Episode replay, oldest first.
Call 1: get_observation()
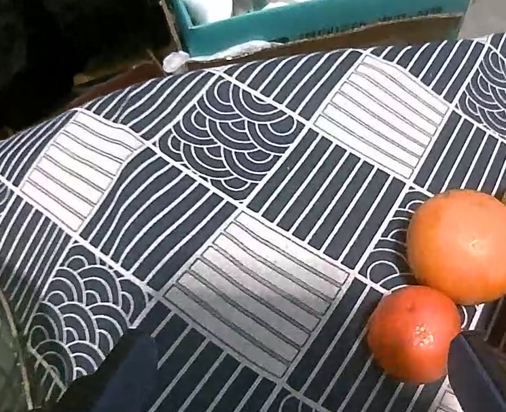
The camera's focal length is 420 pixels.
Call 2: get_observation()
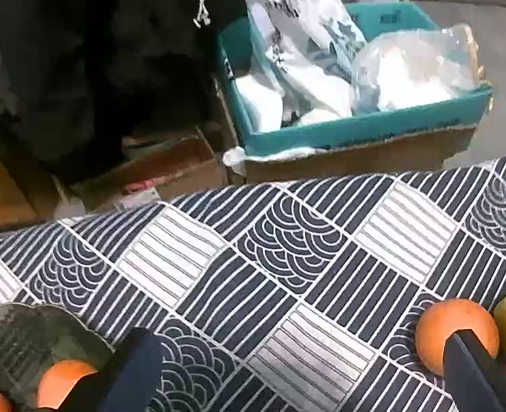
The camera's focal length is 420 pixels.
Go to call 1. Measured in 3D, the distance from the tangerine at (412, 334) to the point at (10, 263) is 24.4 cm.
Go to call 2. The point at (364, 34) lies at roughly 65.3 cm from the camera.
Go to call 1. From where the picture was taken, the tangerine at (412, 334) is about 16.5 cm away.
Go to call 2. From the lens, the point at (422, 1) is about 146.5 cm away.
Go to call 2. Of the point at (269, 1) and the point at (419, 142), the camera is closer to the point at (269, 1).
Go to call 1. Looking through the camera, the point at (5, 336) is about 22.2 cm away.
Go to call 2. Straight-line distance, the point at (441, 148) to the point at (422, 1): 125.4 cm.
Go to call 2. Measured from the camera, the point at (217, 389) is 26.9 cm away.
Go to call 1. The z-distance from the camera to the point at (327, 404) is 18.4 cm.
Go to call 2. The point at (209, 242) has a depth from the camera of 34.5 cm.
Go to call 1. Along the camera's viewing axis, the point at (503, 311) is 20.2 cm out.
